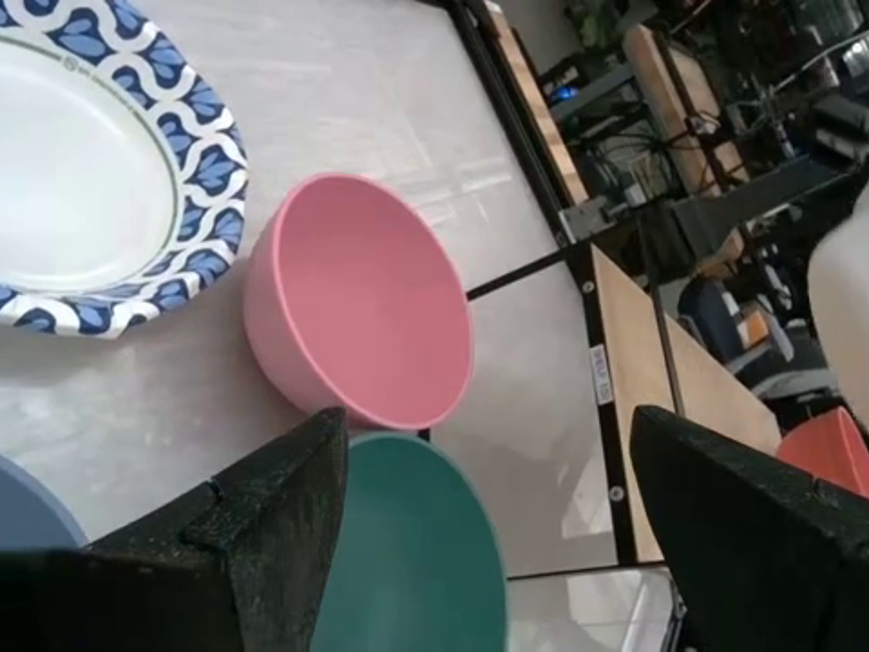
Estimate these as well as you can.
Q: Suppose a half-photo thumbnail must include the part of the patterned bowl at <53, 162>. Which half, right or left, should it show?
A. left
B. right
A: A
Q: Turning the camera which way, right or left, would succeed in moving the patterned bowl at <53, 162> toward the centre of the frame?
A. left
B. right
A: A
